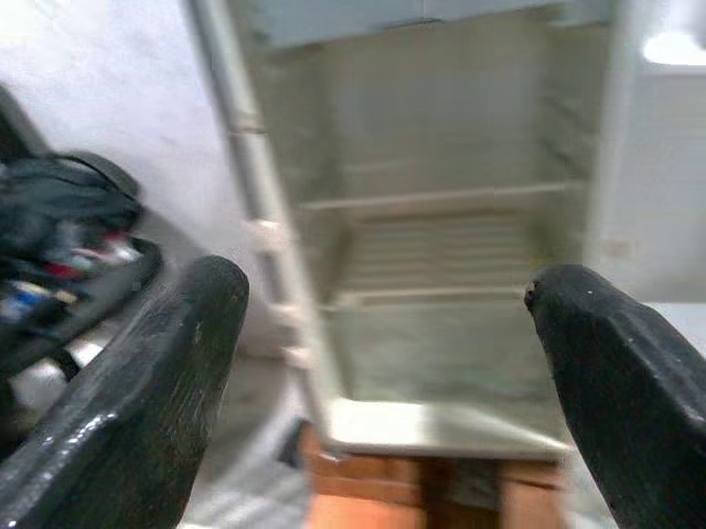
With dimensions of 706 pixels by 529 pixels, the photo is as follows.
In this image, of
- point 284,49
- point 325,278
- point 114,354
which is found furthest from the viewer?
point 325,278

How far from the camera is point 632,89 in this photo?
307 millimetres

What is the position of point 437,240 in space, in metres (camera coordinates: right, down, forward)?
(0.150, -0.031, 0.786)

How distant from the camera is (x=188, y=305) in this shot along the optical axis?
0.243 feet

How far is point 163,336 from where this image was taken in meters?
0.07

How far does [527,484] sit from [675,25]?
63.3 centimetres

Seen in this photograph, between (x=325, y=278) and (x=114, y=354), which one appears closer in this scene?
(x=114, y=354)

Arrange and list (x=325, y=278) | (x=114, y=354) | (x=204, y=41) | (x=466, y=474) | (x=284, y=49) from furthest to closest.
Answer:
(x=466, y=474), (x=325, y=278), (x=284, y=49), (x=204, y=41), (x=114, y=354)

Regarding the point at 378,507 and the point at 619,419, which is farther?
the point at 378,507

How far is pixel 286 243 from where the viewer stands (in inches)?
22.23

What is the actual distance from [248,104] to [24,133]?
94.6 cm

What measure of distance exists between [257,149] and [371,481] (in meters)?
0.61

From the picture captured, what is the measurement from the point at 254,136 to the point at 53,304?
599mm

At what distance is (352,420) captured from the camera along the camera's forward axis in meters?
0.76

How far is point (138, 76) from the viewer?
963 millimetres

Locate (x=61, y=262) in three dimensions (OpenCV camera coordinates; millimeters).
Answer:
(-588, 9, 891)

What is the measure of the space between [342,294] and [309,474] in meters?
0.38

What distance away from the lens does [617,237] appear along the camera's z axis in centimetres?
36.0

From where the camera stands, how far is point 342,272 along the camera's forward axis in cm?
74.3

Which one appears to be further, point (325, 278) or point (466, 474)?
point (466, 474)

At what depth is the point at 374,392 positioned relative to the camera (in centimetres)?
78.3

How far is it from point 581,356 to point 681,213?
0.34 metres

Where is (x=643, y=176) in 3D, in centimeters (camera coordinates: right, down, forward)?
(21.9, -6.1, 33.2)
